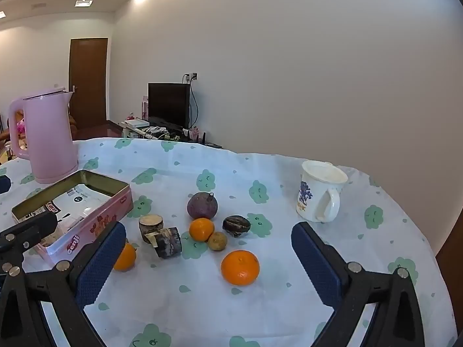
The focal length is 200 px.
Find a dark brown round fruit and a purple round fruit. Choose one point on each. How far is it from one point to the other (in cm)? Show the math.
Dark brown round fruit: at (235, 225), depth ≈ 29.4 cm
Purple round fruit: at (202, 204), depth ≈ 31.8 cm
Difference in the image plane ≈ 5.7 cm
Depth difference = 31.8 − 29.4 = 2.4 cm
Total distance = √(difference in the image plane² + depth difference²) = √(5.7² + 2.4²) = 6.2 cm
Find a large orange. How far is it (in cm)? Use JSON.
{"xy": [240, 266], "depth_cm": 21.3}
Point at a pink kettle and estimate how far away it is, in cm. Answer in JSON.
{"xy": [51, 154], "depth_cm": 37.7}
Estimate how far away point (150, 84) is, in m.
2.178
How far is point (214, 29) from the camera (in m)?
1.527
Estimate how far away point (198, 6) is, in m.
1.569
